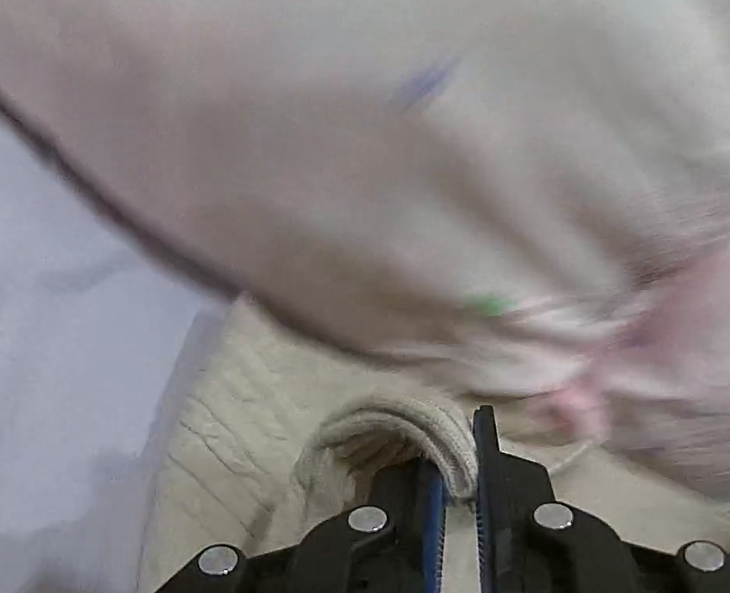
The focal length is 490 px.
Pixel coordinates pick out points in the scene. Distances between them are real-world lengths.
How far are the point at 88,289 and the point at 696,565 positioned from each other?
0.21 meters

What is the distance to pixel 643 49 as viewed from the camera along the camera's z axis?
169 millimetres

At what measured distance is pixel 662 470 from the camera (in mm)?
318

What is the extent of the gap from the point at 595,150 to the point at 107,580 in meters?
0.26

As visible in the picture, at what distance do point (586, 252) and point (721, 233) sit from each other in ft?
0.39

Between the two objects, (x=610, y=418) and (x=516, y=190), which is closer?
(x=516, y=190)

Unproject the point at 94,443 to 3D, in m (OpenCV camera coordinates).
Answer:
(-0.099, 0.050, 0.149)

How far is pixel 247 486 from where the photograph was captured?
174 millimetres

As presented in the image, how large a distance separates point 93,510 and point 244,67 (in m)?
0.17

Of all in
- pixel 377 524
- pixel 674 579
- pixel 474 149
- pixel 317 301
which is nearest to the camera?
pixel 674 579

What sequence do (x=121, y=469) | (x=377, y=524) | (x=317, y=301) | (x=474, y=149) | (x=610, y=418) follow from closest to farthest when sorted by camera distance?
(x=377, y=524) < (x=121, y=469) < (x=474, y=149) < (x=317, y=301) < (x=610, y=418)

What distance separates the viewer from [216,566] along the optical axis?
0.07 metres

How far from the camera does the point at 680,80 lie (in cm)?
17.8

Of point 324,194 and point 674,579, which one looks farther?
point 324,194

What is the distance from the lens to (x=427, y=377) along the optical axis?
0.27 m

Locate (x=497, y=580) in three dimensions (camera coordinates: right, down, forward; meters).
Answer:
(0.019, 0.045, 0.065)

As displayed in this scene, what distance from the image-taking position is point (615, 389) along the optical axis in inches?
11.55

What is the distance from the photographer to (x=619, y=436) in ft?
1.01

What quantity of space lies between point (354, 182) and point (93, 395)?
0.14 meters

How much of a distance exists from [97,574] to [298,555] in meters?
0.11

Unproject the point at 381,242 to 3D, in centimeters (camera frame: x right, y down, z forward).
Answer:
(0.8, -2.5, 22.2)

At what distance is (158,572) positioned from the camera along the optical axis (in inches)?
5.25

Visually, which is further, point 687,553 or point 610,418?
point 610,418
